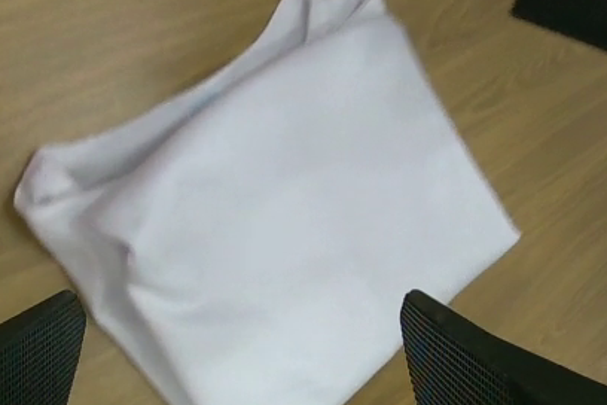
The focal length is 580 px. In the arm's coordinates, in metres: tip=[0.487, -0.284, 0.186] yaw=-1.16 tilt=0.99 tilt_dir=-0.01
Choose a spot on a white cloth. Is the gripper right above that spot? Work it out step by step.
White cloth: at (247, 233)
Going straight down, the gripper lands at: (85, 268)
Error right in the picture ≈ 0.077 m
Error up in the picture ≈ 0.017 m
Picture right, in the arm's axes = (cos(yaw), sin(yaw)) = (cos(-1.16), sin(-1.16)) = (0.399, -0.917)
Picture up, in the arm's axes = (-sin(yaw), cos(yaw)) = (0.917, 0.399)
Move = error right × picture right + error up × picture up = 0.077 × (0.399, -0.917) + 0.017 × (0.917, 0.399) = (0.046, -0.064) m
New position = tip + move = (0.487, -0.284) + (0.046, -0.064) = (0.533, -0.348) m
Length of the move = √(0.046² + (-0.064)²) = 0.079 m
Lined up (within 0.02 m)? 0.079 ≥ 0.02, so no
